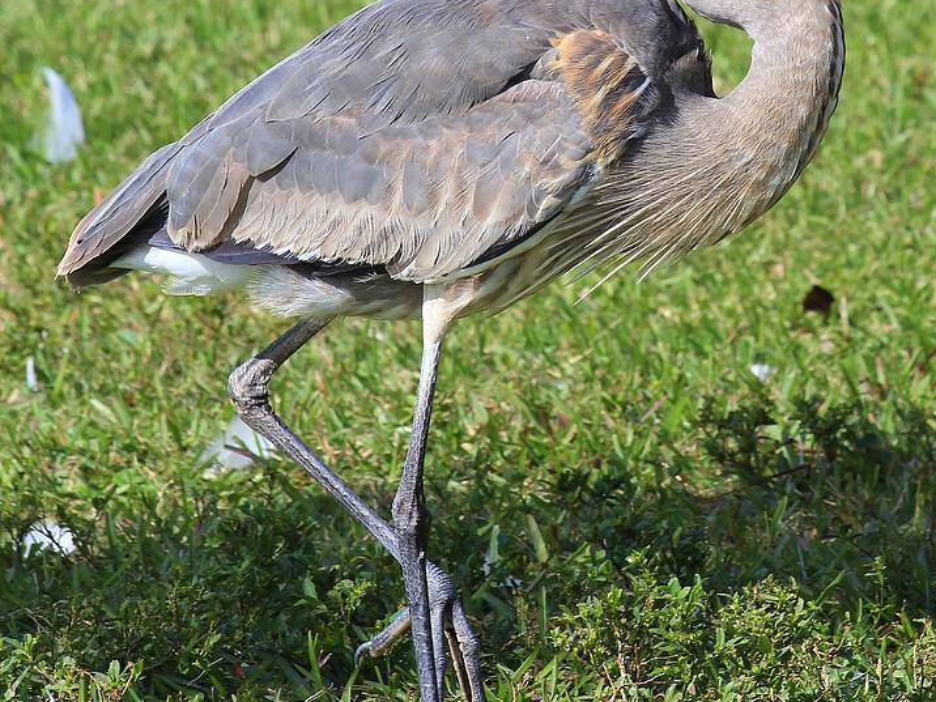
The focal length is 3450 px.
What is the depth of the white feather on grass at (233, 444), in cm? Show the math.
Edges: (251, 429), (209, 472)
Actual size ~ 16.3 cm
Apparent size = sqrt((251 - 209)**2 + (472 - 429)**2) = 60 px
Depth = focal length * actual size / apparent size = 3450 * 16.3 / 60 = 937.2 cm
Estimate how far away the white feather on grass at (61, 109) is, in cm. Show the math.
Edges: (54, 70), (52, 163)
Actual size ~ 31.2 cm
Apparent size = sqrt((54 - 52)**2 + (163 - 70)**2) = 93 px
Depth = focal length * actual size / apparent size = 3450 * 31.2 / 93 = 1157.4 cm
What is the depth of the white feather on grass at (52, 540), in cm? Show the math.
Edges: (20, 544), (76, 544)
Actual size ~ 13.5 cm
Apparent size = 76 - 20 = 56 px
Depth = focal length * actual size / apparent size = 3450 * 13.5 / 56 = 831.7 cm
